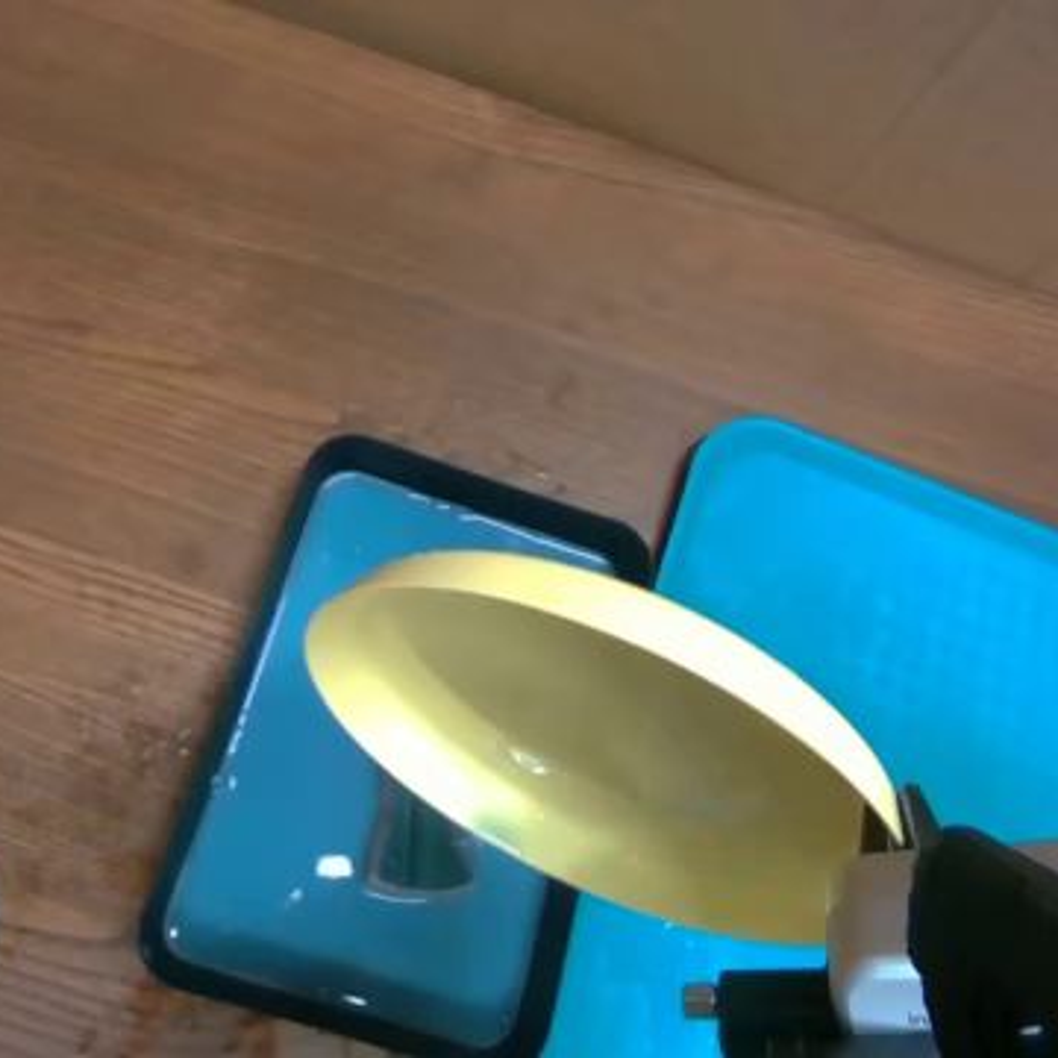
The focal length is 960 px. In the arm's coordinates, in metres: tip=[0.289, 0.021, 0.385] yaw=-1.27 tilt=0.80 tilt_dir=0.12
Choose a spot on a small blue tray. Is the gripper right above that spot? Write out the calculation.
Small blue tray: at (245, 853)
Going straight down, the gripper lands at: (304, 858)
Offset right in the picture ≈ -0.029 m
Offset up in the picture ≈ 0.002 m
Picture right, in the arm's axes = (cos(yaw), sin(yaw)) = (cos(-1.27), sin(-1.27)) = (0.296, -0.955)
Picture up, in the arm's axes = (-sin(yaw), cos(yaw)) = (0.955, 0.296)
Move = offset right × picture right + offset up × picture up = -0.029 × (0.296, -0.955) + 0.002 × (0.955, 0.296) = (-0.007, 0.028) m
Target = tip + move = (0.289, 0.021) + (-0.007, 0.028) = (0.282, 0.049) m
Distance to move = √((-0.007)² + 0.028²) = 0.029 m
Lined up (within 0.02 m)? 0.029 ≥ 0.02, so no
